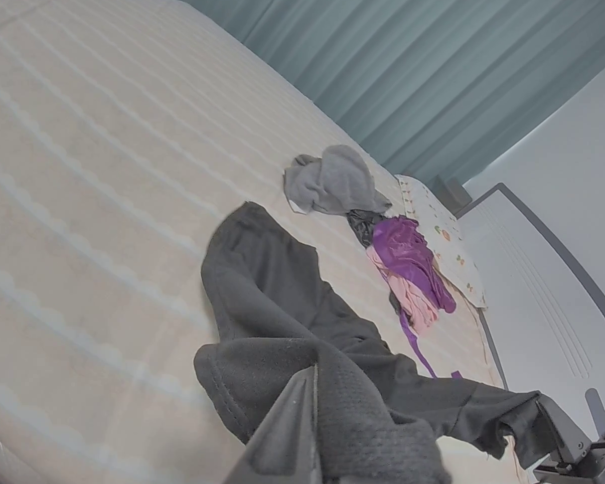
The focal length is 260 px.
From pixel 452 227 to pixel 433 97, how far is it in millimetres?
824

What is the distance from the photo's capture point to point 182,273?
0.907 ft

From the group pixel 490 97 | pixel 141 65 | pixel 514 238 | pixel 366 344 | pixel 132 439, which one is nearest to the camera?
pixel 132 439

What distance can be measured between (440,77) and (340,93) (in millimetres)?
609

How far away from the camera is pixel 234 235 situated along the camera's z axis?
0.323 m

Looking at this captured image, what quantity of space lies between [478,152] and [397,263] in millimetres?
1471

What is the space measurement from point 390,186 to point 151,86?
1.012 m

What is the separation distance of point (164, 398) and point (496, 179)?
179.1 cm

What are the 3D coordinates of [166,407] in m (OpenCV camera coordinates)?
(-0.119, 0.140, 0.187)

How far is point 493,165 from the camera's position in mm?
1403

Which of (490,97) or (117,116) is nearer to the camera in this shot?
(117,116)

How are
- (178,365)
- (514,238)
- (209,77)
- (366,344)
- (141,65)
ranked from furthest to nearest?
(514,238), (209,77), (141,65), (366,344), (178,365)

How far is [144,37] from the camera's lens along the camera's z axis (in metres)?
0.517

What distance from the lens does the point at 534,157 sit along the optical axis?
111.1 centimetres

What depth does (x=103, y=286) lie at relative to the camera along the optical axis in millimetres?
211

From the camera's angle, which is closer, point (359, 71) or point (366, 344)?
point (366, 344)

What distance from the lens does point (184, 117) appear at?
0.439 m

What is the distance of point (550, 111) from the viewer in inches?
44.45

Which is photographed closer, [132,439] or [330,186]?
[132,439]

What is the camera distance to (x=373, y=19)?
3.742ft

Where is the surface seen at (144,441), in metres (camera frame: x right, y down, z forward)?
(-0.130, 0.158, 0.159)

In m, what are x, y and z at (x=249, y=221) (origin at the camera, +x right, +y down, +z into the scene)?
(-0.071, -0.027, 0.347)

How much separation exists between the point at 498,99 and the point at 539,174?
561 mm
